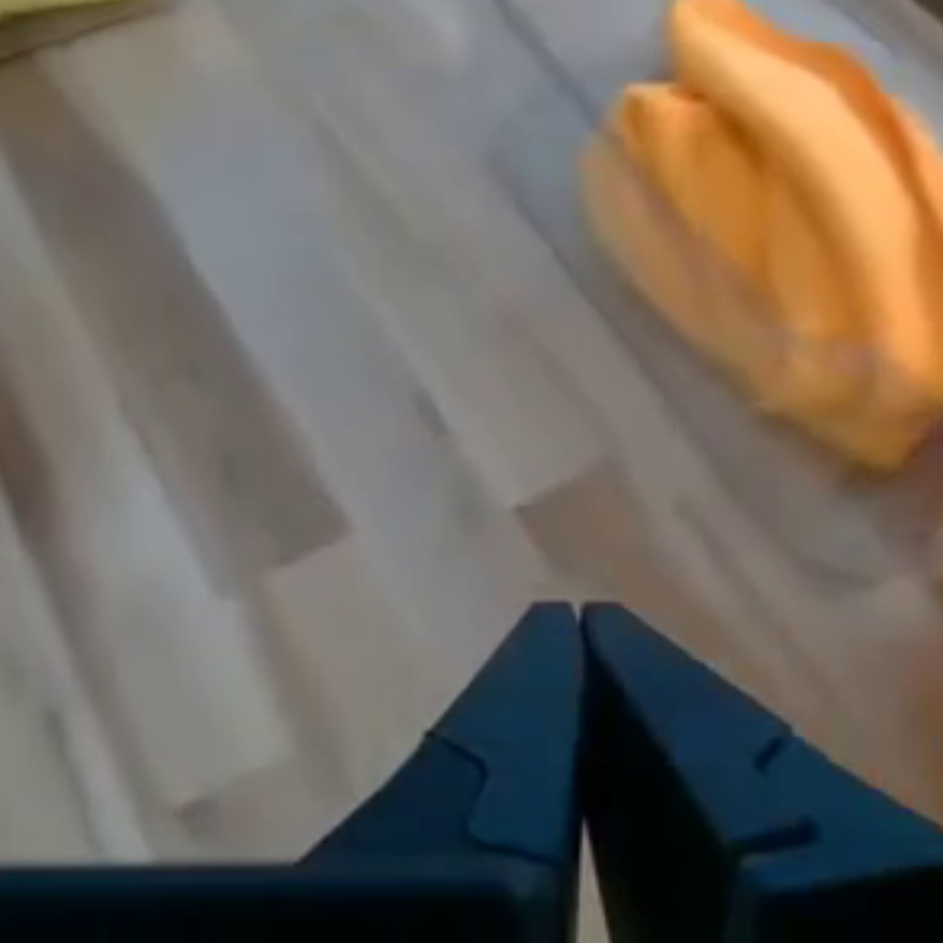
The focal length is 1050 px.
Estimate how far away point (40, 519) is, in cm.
31.8
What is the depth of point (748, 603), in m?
0.306
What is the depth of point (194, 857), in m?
0.270
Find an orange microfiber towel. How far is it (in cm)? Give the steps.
Location: (838, 255)
Opposite edges: (739, 375), (931, 142)
Span in the image = sqrt((931 - 739)^2 + (375 - 142)^2) = 302 px
Actual span ≈ 9.6 cm
Depth = focal length * actual span / span in the image = 1050 * 9.6 / 302 = 33.4 cm
